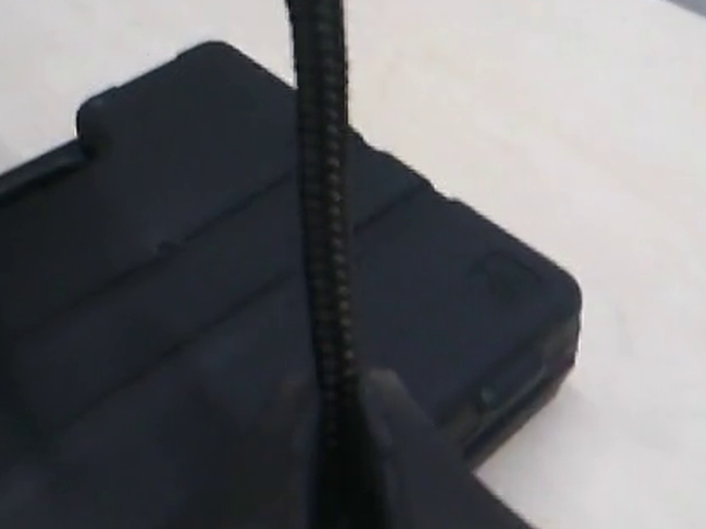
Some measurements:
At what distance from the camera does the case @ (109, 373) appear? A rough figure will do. It's 0.26 m away.
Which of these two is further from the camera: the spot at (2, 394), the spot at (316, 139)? My answer is the spot at (2, 394).
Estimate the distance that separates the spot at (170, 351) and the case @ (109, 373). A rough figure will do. That's roughly 0.02 m.
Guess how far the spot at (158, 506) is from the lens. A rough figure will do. Maybe 0.23 m.
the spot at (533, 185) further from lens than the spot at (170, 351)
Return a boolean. true
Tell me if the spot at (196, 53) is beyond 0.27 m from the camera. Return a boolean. true
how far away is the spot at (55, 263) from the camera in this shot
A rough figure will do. Maybe 0.29 m.
